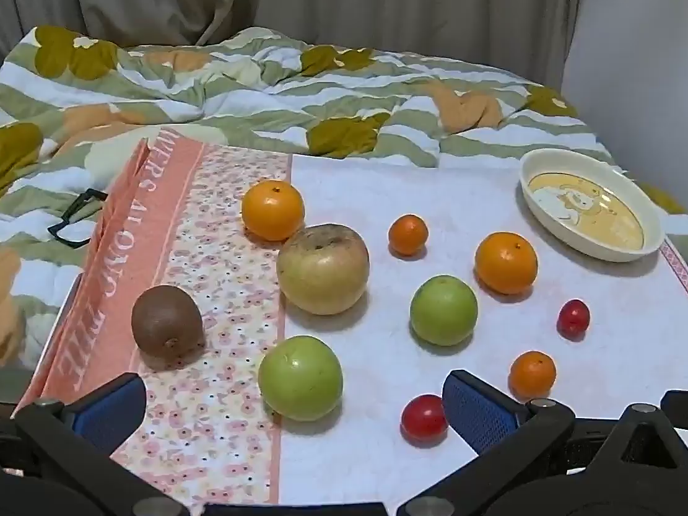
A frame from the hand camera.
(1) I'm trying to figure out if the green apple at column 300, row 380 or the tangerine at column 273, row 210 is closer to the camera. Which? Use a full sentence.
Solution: In the comparison between the green apple at column 300, row 380 and the tangerine at column 273, row 210, the closer to the camera is the green apple.
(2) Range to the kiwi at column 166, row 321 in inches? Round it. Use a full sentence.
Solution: The picture puts the kiwi at column 166, row 321 at a depth of 13 inches.
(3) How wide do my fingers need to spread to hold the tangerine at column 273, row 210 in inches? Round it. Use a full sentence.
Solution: To grasp the tangerine at column 273, row 210, the gripper must open about 2 inches.
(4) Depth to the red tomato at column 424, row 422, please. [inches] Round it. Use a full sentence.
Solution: Along the camera's viewing axis, the red tomato at column 424, row 422 is 11 inches out.
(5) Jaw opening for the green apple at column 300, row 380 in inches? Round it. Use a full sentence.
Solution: The width of the green apple at column 300, row 380 is 2 inches.
